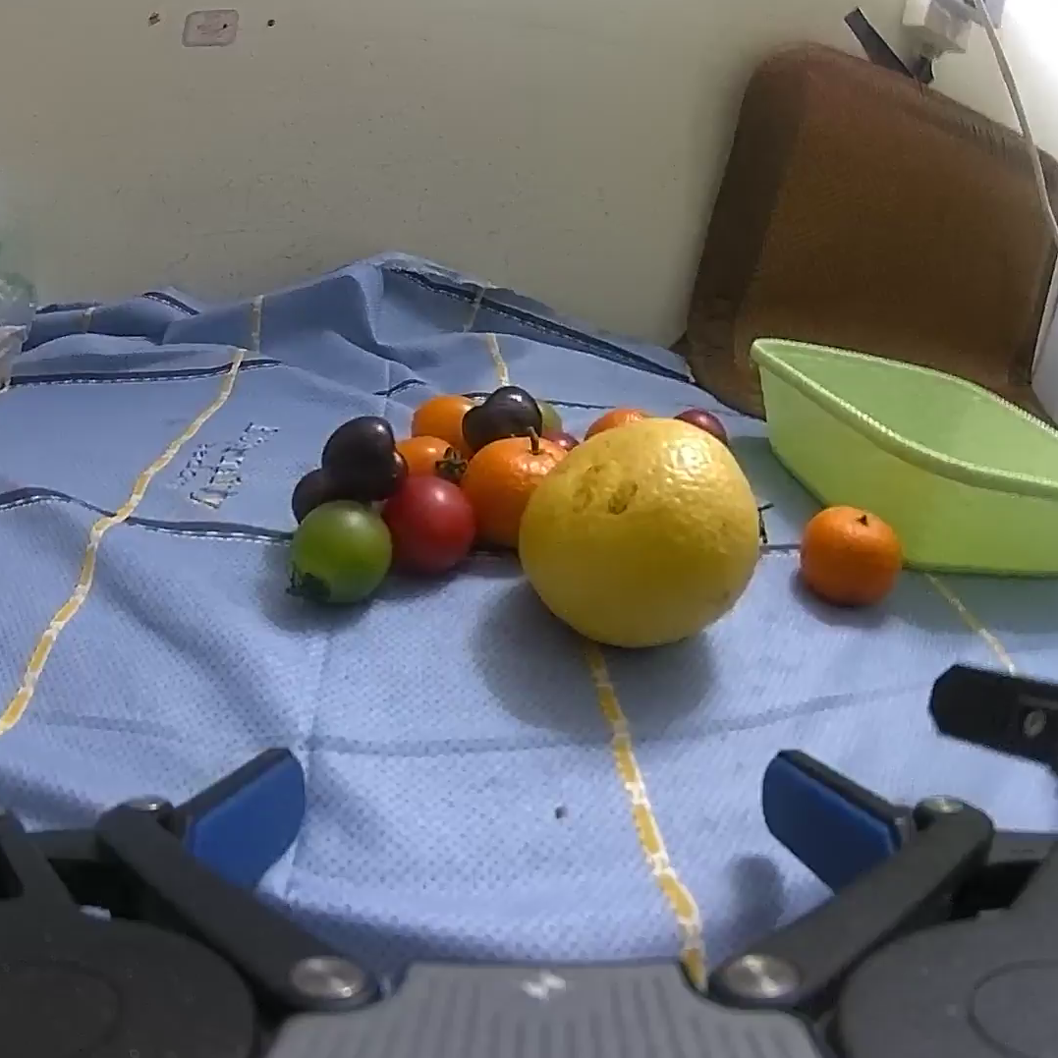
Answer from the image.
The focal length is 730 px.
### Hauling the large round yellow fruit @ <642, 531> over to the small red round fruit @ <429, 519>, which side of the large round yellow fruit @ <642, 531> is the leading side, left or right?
Left.

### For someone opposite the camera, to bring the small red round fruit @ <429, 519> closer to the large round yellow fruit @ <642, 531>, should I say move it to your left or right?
Left.

